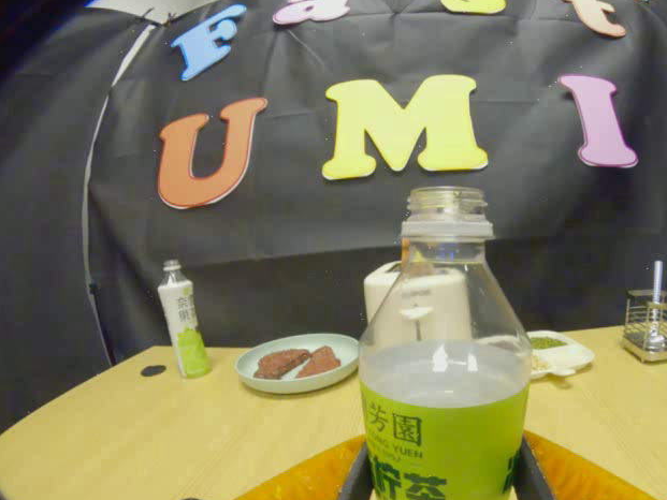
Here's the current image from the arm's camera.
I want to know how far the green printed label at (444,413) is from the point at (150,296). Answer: approximately 87.2 cm
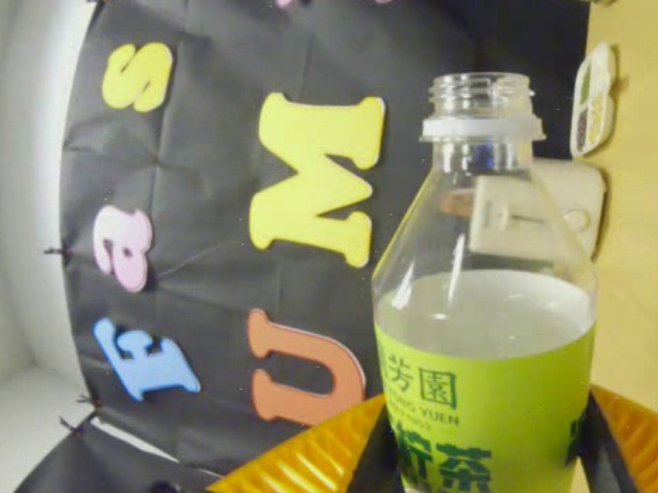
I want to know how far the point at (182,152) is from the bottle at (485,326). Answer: approximately 99.1 cm
